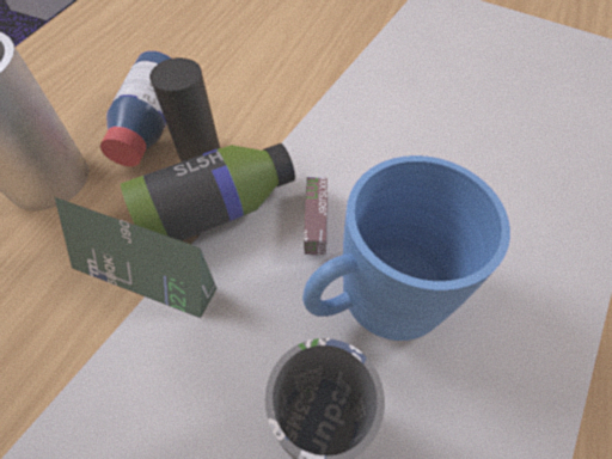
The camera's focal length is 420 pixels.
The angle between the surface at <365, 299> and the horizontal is 87°.
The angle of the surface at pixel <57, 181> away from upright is 2°.
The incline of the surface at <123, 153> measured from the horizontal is 90°.
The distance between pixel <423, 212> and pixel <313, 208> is 3.0 in.
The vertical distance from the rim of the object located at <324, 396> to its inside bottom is 2.9 in.
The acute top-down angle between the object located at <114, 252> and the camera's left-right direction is 21°.
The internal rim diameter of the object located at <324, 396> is 1.7 in.
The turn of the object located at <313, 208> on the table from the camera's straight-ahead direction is 2°.
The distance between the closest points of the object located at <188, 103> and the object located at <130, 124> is 0.4 in.
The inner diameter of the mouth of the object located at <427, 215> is 2.8 in.
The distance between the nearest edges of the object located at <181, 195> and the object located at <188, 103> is 0.9 in.
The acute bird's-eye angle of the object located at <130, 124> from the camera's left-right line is 83°.
